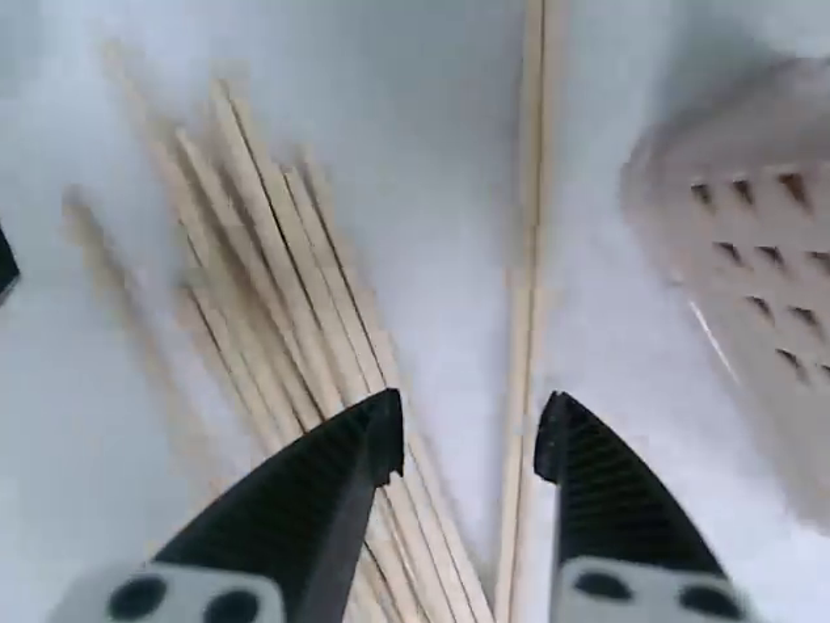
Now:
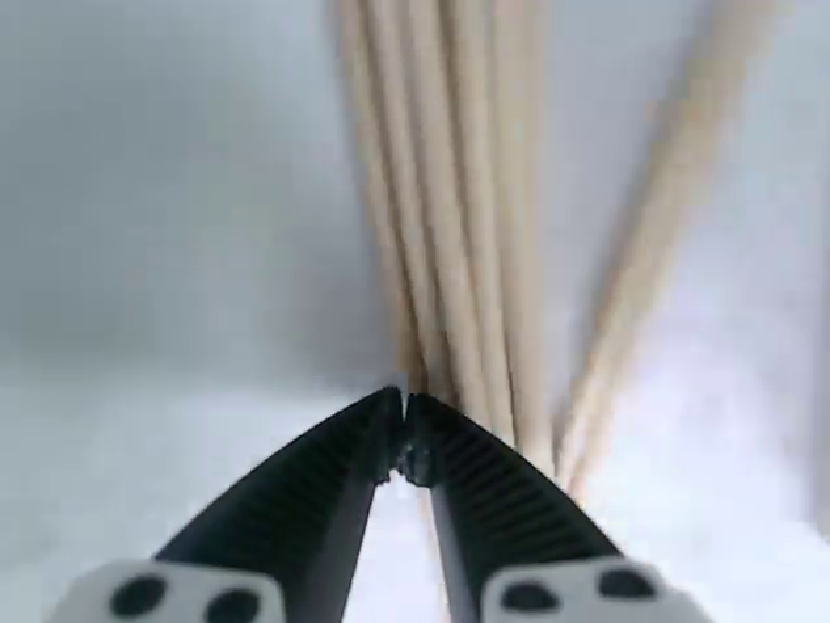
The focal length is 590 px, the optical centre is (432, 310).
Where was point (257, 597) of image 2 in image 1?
on the gripper
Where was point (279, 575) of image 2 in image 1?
on the gripper
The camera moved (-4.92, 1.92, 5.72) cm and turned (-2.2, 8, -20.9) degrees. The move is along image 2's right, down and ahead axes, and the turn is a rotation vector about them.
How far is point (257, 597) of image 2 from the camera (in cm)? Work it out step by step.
In image 1: it moves with the camera, so can't triangulate
Depth ≈ 7.3 cm
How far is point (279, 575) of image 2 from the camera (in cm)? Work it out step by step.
In image 1: it moves with the camera, so can't triangulate
Depth ≈ 8.1 cm
